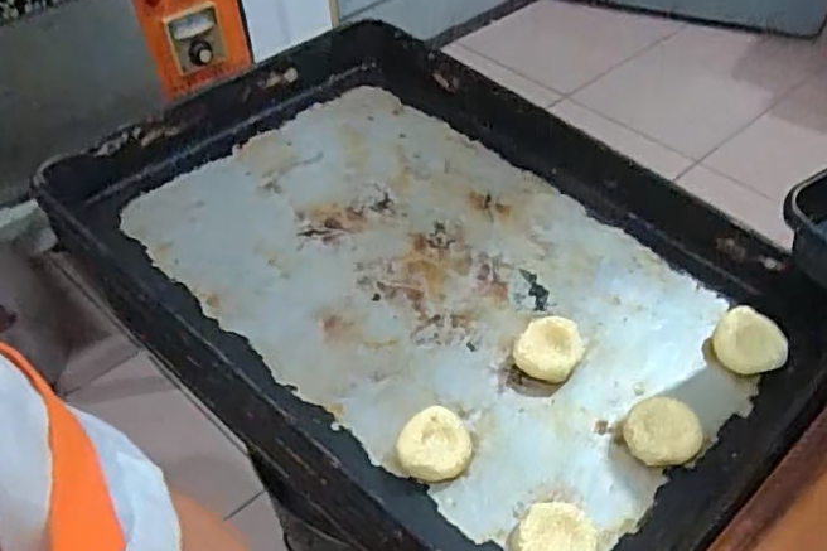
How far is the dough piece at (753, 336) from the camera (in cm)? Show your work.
Edge pixels: (709, 340), (788, 341)
Real size: about 6.3 cm
Size in pixels = sqrt((788 - 709)^2 + (341 - 340)^2) = 79 px
Focal length: about 760 px
Depth = focal length * real size / size in pixels = 760 * 6.3 / 79 = 60.6 cm
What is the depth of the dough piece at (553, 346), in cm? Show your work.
Edge pixels: (511, 350), (585, 350)
Real size: about 5.8 cm
Size in pixels = 585 - 511 = 74 px
Depth = focal length * real size / size in pixels = 760 * 5.8 / 74 = 59.6 cm
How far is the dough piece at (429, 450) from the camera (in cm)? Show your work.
Edge pixels: (395, 445), (473, 445)
Real size: about 5.6 cm
Size in pixels = 473 - 395 = 78 px
Depth = focal length * real size / size in pixels = 760 * 5.6 / 78 = 54.6 cm
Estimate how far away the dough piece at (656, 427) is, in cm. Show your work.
Edge pixels: (619, 432), (704, 432)
Real size: about 6.1 cm
Size in pixels = 704 - 619 = 85 px
Depth = focal length * real size / size in pixels = 760 * 6.1 / 85 = 54.5 cm
